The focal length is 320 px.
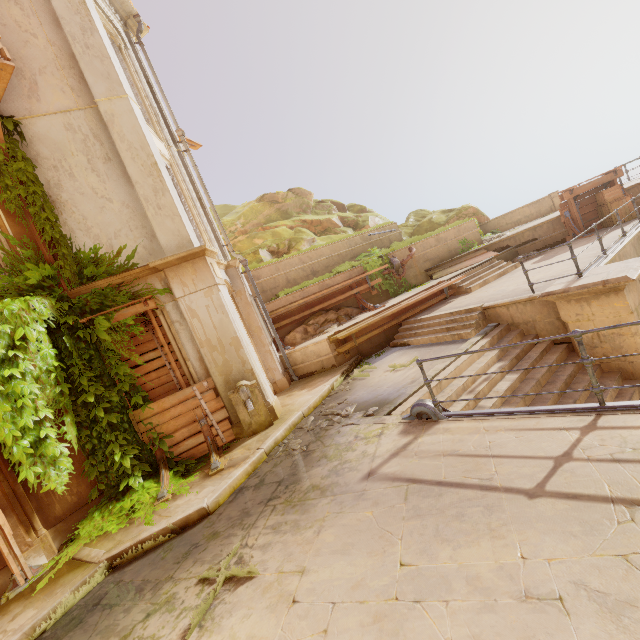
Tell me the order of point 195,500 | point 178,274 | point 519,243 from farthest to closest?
point 519,243 → point 178,274 → point 195,500

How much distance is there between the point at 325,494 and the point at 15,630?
4.18 metres

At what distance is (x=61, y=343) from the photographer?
6.41m

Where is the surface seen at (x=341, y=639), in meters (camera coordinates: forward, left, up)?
(2.53, -0.17, -2.52)

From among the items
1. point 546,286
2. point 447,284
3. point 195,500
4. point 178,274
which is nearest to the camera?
point 195,500

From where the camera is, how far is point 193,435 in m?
7.39

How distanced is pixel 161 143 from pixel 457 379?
34.1 ft

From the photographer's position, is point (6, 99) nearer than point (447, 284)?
Yes

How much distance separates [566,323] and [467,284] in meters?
5.11

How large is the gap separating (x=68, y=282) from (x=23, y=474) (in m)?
3.73

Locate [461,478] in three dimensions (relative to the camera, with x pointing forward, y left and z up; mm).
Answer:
(3680, -1627, -1823)

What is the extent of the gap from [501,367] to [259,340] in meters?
6.88

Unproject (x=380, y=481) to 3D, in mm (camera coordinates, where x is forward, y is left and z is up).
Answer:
(4223, -798, -2131)

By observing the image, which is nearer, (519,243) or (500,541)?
(500,541)

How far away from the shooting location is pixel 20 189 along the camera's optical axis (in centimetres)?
661

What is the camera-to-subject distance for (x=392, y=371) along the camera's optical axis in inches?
335

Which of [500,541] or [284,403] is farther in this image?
[284,403]

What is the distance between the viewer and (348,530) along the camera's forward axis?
11.9ft

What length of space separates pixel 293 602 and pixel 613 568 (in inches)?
102

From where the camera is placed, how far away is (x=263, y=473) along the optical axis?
19.1ft

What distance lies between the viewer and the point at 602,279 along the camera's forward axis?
636 centimetres

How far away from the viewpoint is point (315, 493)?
15.0 feet

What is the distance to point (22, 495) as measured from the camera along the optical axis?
18.3 ft
